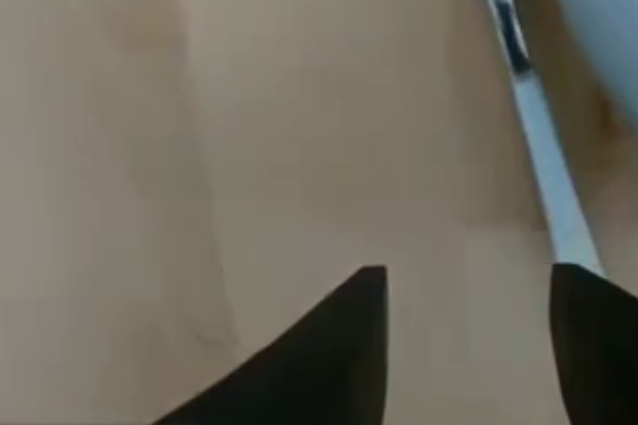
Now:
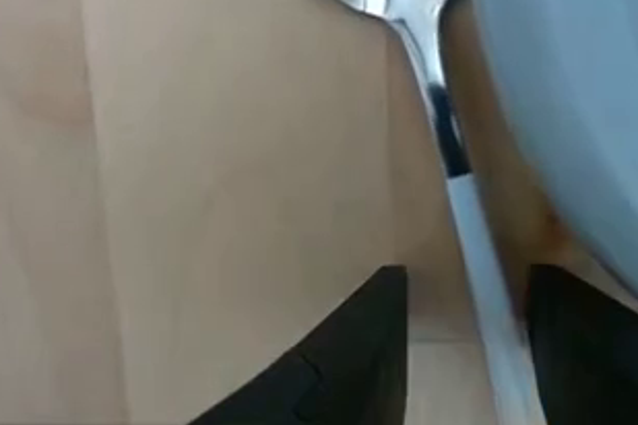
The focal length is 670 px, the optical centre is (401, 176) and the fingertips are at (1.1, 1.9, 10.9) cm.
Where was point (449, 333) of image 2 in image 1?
[516, 221]
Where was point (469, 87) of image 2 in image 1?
[533, 0]
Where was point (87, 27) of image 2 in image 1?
out of view
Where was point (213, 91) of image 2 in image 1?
[292, 7]
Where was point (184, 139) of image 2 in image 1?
[267, 52]
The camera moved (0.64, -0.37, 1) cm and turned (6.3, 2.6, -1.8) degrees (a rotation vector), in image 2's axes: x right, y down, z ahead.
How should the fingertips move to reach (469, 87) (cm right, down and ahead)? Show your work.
Same point in image 1: (533, 0)
Lens distortion: small
Corrected for the turn = (533, 0) rotated by (-6.3, -2.6, 1.8) degrees = (503, 82)
Shift in x = 503 - 469 = 34 px
Pixels from centre = 503 - 401 = 102 px
Depth = (focal length · move right - pixels from centre · move ahead) / shift = (670 · 0.64 - 102 · 1) / 34 = (428.8 - 102) / 34 = 326.8 / 34 = 9.6 cm
Right of the camera = (x - centre x) · depth / focal length = (469 - 401) · 9.6 / 670 = 1.0 cm
Down from the camera = (y - centre y) · depth / focal length = (87 - 176) · 9.6 / 670 = -1.3 cm
From the fingertips = (right, down, depth) - fingertips = (1.0, -1.3, 9.6) - (1.1, 1.9, 10.9) = (-0.1, -3.2, -1.3) cm
If I closed now, would that point be between the fingertips? no
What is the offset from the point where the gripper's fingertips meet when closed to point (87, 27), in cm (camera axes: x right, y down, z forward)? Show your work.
Same point in image 1: out of view, so can't triangulate
Depth by eye ≈ 10.7 cm
Right of the camera = (x - centre x) · depth / focal length = (87 - 401) · 10.7 / 670 = -5.0 cm
Down from the camera = (y - centre y) · depth / focal length = (27 - 176) · 10.7 / 670 = -2.4 cm
From the fingertips = (right, down, depth) - fingertips = (-5.0, -2.4, 10.7) - (1.1, 1.9, 10.9) = (-6.1, -4.3, -0.2) cm
If I closed now, would that point be between the fingertips? no
